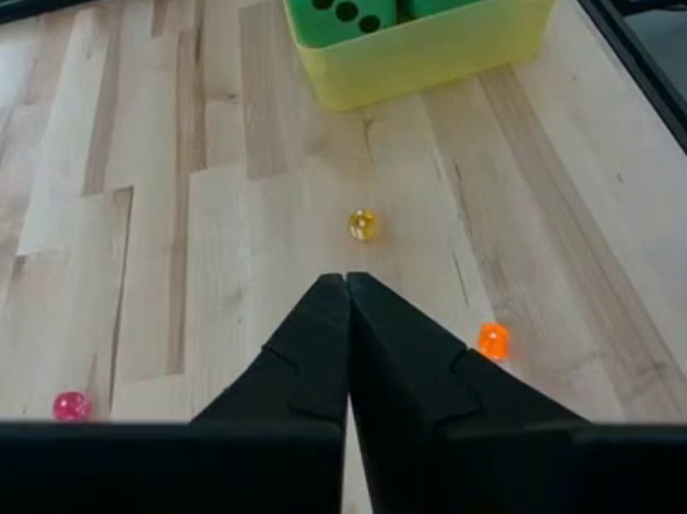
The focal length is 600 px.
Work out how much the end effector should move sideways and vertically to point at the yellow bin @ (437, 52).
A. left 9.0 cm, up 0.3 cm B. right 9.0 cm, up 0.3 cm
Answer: B
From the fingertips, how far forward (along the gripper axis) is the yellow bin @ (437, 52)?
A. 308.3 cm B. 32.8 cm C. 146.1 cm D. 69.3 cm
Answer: B
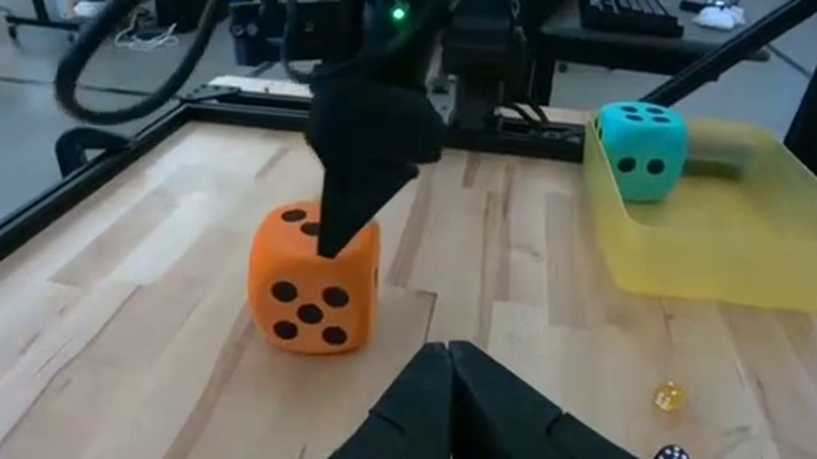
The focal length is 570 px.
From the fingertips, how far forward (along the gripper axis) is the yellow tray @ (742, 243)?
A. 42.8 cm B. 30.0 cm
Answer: B
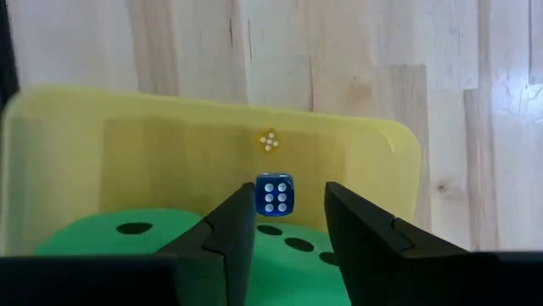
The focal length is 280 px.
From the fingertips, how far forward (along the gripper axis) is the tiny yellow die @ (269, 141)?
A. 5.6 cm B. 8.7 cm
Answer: B
